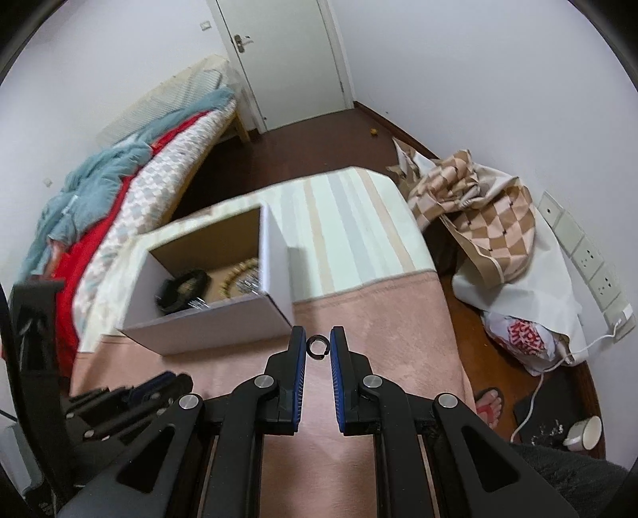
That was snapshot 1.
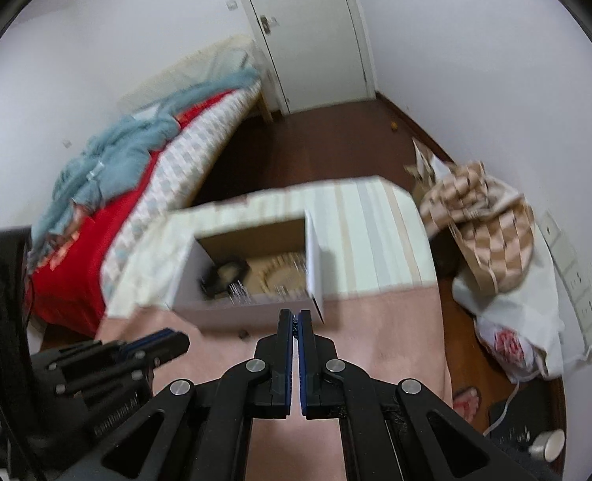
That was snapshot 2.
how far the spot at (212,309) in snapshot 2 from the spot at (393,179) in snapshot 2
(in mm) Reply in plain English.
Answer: ~1114 mm
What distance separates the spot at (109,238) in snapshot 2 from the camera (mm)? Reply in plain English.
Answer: It's about 474 mm away.
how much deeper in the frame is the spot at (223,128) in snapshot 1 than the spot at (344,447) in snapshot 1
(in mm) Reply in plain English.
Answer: Roughly 1151 mm farther from the camera.
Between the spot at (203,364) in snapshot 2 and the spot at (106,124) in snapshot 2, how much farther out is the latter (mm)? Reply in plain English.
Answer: 1597 mm.
